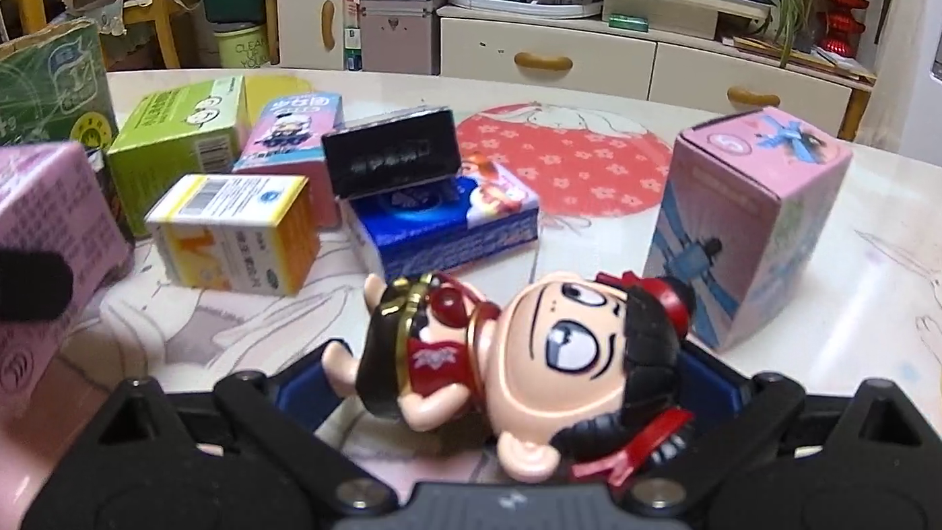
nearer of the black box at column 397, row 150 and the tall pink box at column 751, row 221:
tall pink box
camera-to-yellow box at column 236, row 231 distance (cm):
15
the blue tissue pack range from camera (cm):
17
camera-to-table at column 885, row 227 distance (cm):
23
